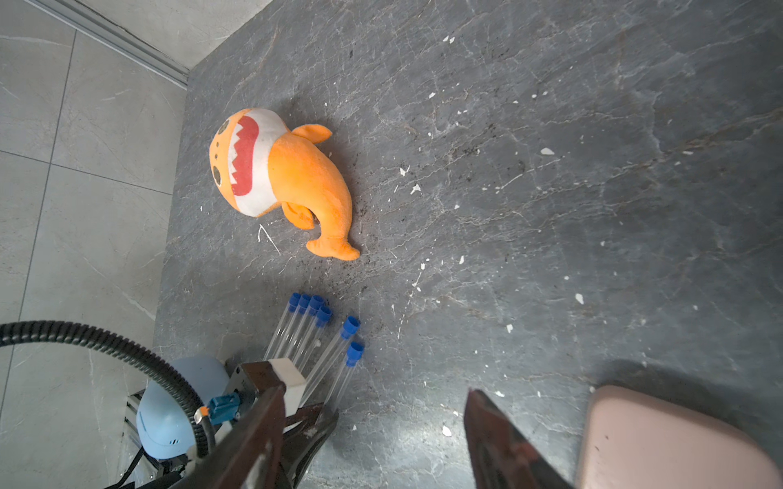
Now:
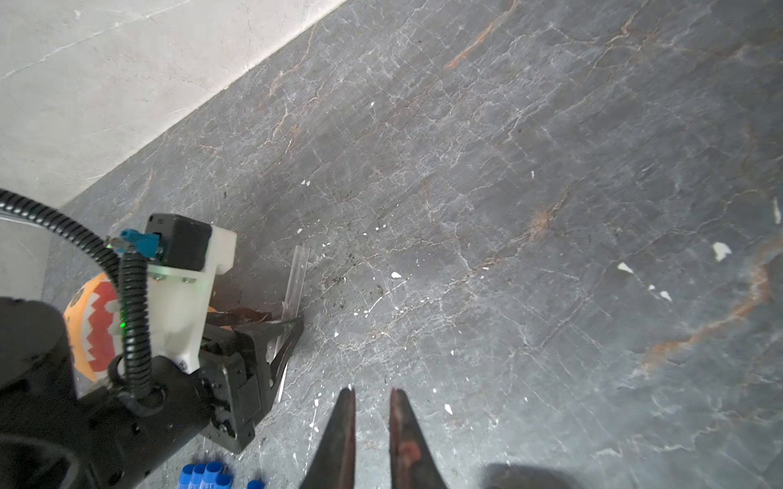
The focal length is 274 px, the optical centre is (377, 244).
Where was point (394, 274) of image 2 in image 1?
[545, 150]
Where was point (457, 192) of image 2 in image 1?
[672, 51]
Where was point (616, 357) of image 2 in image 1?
out of view
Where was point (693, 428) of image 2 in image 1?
out of view
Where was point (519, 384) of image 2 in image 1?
[692, 290]
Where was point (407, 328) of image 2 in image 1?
[548, 210]
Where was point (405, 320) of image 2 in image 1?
[547, 201]
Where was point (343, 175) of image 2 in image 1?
[500, 29]
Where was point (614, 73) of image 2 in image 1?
out of view
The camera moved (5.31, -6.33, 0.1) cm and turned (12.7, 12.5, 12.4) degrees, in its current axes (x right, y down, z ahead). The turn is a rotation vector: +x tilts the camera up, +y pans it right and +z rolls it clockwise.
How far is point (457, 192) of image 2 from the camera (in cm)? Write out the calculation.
Match in image 1: (672, 51)
Lens distortion: small, but non-square pixels can throw off triangulation
Depth ≈ 23.8 cm
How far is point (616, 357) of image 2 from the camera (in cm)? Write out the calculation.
Match in image 1: out of view, so can't triangulate
Depth ≈ 17.4 cm
